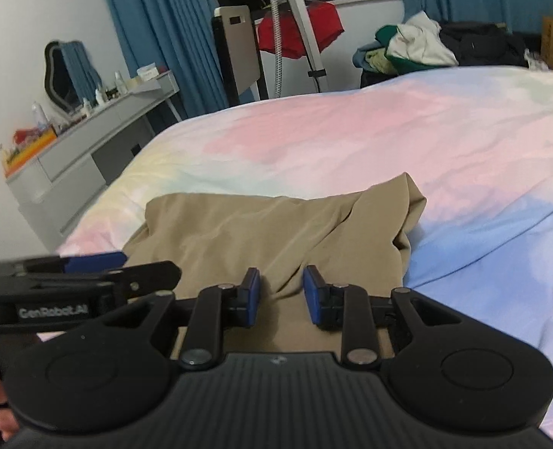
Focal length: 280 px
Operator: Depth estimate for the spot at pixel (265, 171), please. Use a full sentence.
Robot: From the lens, the spot at pixel (265, 171) is about 12.9 inches away.
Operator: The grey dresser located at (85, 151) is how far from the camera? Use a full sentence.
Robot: The grey dresser located at (85, 151) appears at a camera distance of 42.7 inches.
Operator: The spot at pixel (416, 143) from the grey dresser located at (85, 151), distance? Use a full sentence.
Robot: The vector from the spot at pixel (416, 143) to the grey dresser located at (85, 151) has a length of 53.1 inches.
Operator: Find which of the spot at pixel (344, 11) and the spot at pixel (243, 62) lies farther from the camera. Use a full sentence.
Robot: Between the spot at pixel (344, 11) and the spot at pixel (243, 62), the more distant from the lens is the spot at pixel (344, 11).
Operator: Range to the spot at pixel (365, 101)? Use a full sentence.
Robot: The distance from the camera to the spot at pixel (365, 101) comes out to 15.9 inches.
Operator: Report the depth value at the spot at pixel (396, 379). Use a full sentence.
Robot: In camera coordinates, the spot at pixel (396, 379) has a depth of 1.9 inches.
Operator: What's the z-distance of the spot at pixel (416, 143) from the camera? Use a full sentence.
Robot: The distance from the camera to the spot at pixel (416, 143) is 12.0 inches.
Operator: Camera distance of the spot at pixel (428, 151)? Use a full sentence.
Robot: The spot at pixel (428, 151) has a depth from the camera of 11.4 inches.
